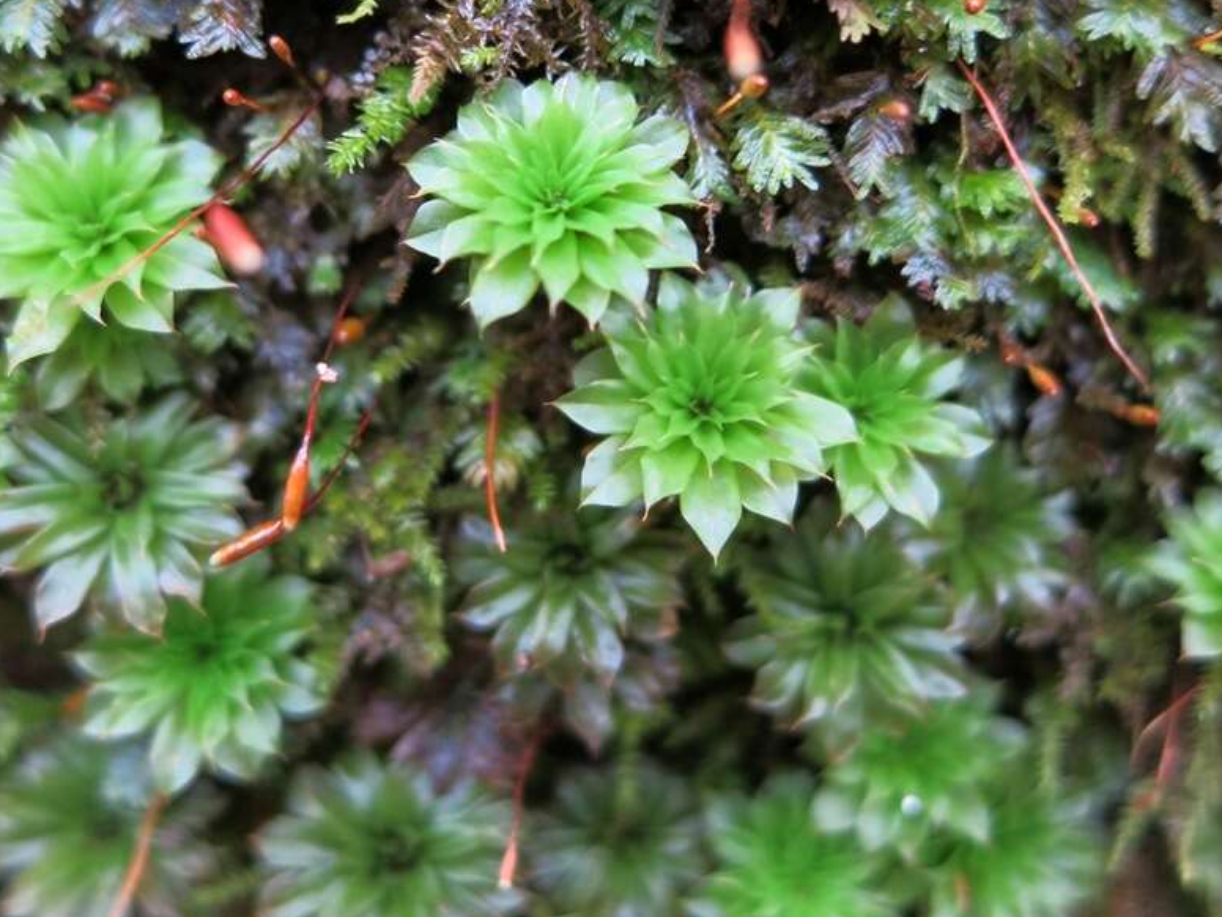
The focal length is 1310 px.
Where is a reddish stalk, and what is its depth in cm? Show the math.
Pixel: (1055, 230)
Opposite edges: (964, 65), (1145, 389)
Size in pixels = sqrt((1145 - 964)**2 + (389 - 65)**2) = 371 px
True size ~ 1.7 cm
Distance = focal length * true size / size in pixels = 1310 * 1.7 / 371 = 6.0 cm
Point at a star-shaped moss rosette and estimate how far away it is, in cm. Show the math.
Pixel: (556, 197)
Opposite edges: (416, 181), (692, 197)
Size in pixels = sqrt((692 - 416)**2 + (197 - 181)**2) = 276 px
True size ~ 1.1 cm
Distance = focal length * true size / size in pixels = 1310 * 1.1 / 276 = 5.2 cm
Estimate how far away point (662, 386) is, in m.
0.055
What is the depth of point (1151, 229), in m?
0.063
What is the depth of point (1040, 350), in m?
0.066
